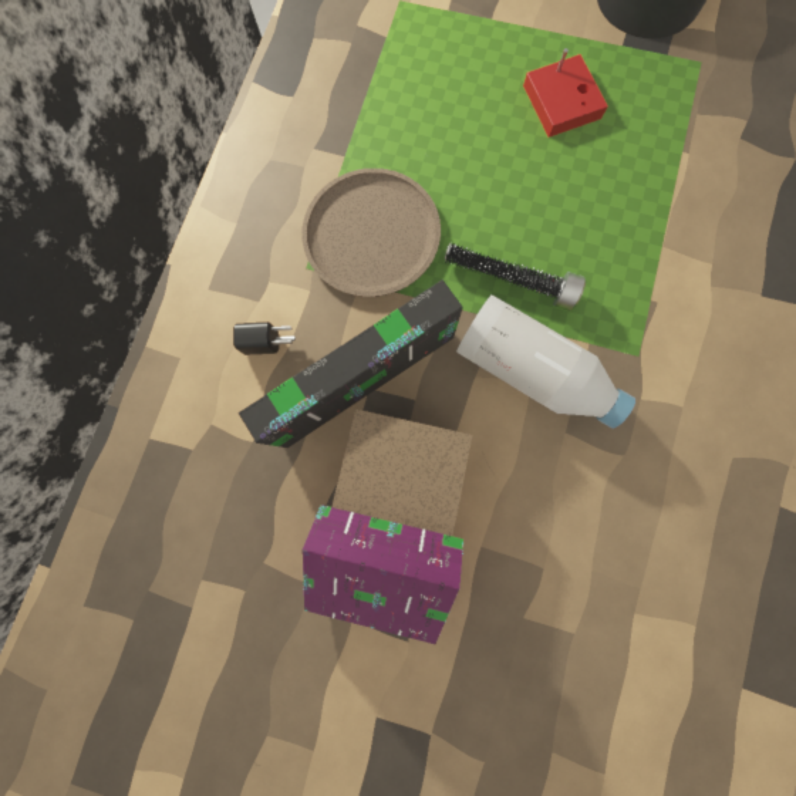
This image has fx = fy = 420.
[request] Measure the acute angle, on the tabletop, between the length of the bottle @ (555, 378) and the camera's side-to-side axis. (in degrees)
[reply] 33 degrees
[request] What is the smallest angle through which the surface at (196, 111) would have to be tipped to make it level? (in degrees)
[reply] 90 degrees
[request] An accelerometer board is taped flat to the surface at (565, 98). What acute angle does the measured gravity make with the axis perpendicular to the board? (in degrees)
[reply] 0 degrees
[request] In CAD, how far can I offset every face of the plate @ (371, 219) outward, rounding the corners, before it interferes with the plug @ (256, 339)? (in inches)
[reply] 2 in
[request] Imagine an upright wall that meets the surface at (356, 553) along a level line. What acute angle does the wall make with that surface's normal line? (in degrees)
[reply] 42 degrees
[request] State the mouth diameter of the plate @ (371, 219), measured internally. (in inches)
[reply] 5 in
